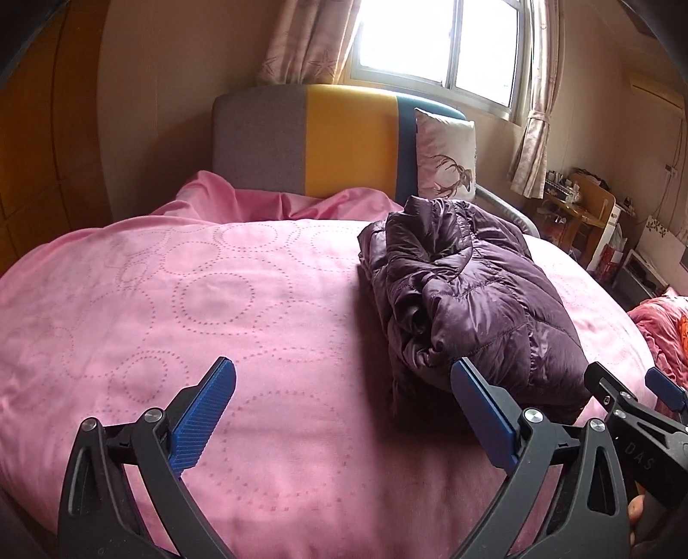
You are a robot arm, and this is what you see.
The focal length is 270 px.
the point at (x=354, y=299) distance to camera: 13.5 inches
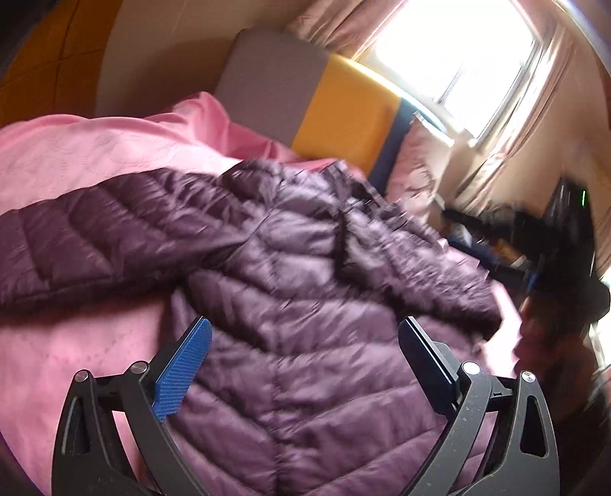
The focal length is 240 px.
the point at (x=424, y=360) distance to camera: 3.2 inches
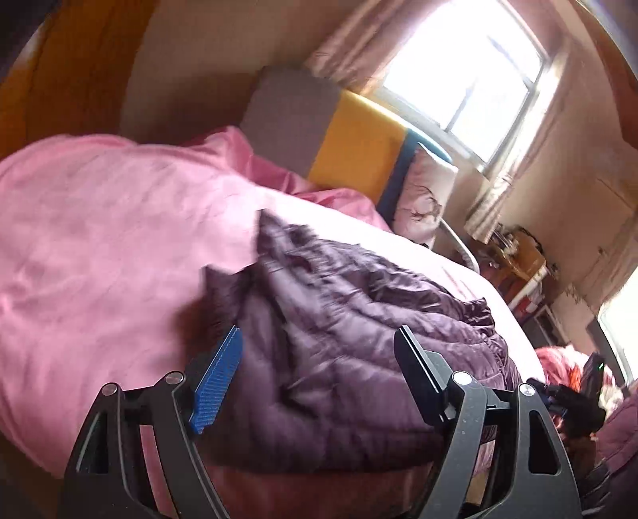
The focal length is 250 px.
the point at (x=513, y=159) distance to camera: 54.2 inches
